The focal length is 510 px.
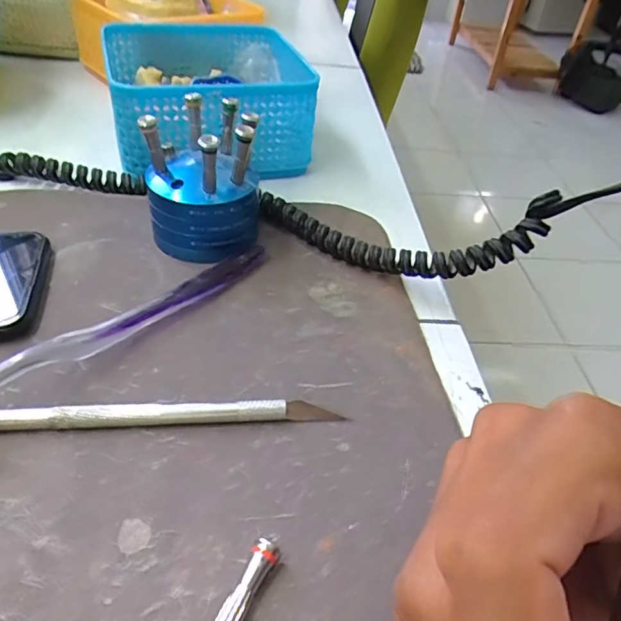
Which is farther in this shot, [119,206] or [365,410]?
[119,206]

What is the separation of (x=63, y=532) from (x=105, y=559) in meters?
0.017

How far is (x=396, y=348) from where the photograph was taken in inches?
9.48

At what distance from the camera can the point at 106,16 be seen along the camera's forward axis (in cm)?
39.4

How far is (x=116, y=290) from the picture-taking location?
0.256m

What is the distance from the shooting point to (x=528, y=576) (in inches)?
3.41

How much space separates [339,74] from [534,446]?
0.522 meters

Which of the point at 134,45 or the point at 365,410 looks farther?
the point at 134,45

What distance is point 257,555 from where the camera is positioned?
6.19 inches

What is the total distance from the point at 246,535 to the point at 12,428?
0.095 metres

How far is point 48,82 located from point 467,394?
434 mm

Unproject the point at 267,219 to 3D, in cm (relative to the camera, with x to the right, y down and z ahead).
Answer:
(-2.6, -5.5, 30.9)

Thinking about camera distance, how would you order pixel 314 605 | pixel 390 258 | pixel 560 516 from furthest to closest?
pixel 390 258 > pixel 314 605 > pixel 560 516

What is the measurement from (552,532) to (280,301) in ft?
0.603

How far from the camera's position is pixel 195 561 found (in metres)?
0.162

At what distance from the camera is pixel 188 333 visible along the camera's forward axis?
235 millimetres

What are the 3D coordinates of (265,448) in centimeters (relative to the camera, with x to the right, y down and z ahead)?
(-1.7, 5.2, 19.5)

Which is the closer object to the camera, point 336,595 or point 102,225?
point 336,595

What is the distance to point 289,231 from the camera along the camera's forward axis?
302 mm

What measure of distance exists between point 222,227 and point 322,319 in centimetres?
7.0

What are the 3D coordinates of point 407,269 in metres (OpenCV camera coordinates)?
(0.050, -0.021, 0.266)

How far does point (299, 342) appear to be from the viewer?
23.8 cm

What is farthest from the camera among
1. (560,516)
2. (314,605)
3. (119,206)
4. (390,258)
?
(119,206)
